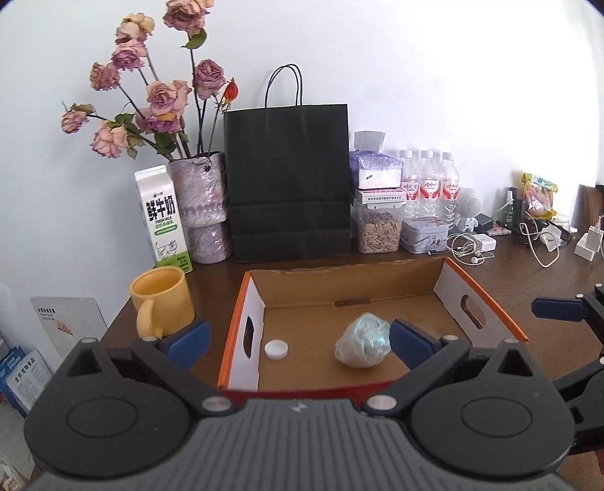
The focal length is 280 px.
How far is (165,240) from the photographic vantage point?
1.730 feet

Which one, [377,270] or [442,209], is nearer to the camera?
[377,270]

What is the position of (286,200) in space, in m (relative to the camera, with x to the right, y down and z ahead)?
(-0.029, -0.105, 0.572)

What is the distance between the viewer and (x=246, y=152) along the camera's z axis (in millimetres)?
534

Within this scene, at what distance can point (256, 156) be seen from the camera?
0.539 metres

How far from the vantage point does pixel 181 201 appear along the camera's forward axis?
0.544m

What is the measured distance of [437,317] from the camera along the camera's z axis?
391mm

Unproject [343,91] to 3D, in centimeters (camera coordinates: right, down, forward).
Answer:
(10.1, -37.6, 58.0)

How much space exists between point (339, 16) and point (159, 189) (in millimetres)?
575

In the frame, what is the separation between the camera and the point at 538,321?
0.339 metres

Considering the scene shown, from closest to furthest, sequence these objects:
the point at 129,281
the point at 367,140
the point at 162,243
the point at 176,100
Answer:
the point at 176,100
the point at 162,243
the point at 367,140
the point at 129,281

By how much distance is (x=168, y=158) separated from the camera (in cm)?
52.0

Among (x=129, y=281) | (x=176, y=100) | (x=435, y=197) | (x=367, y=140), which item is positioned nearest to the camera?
(x=176, y=100)

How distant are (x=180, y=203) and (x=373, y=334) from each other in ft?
1.501

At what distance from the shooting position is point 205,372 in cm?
32.3

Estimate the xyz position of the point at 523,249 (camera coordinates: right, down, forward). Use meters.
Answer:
(0.603, -0.006, 0.585)

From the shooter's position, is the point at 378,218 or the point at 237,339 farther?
the point at 378,218

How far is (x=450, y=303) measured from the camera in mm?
398

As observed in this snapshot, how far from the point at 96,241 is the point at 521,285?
1094 millimetres

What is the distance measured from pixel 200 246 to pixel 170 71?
1.437ft

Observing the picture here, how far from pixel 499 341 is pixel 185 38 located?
33.10 inches

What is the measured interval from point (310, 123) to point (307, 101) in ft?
0.382

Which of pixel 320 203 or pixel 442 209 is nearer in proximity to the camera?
pixel 320 203
